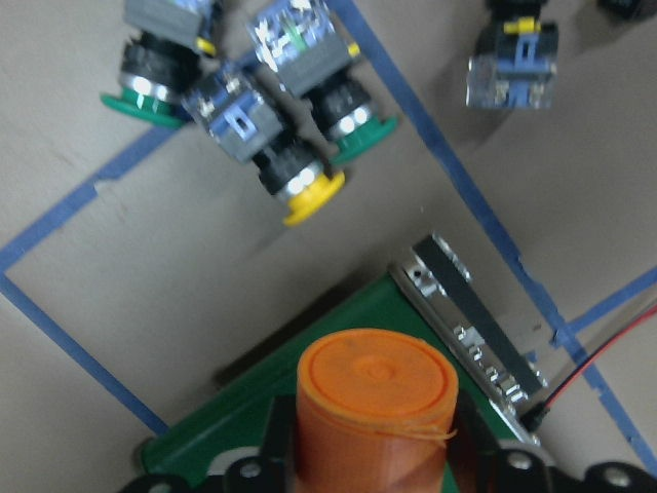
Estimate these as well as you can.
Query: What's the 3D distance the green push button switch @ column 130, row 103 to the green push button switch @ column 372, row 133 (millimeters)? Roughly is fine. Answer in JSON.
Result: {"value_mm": 108}
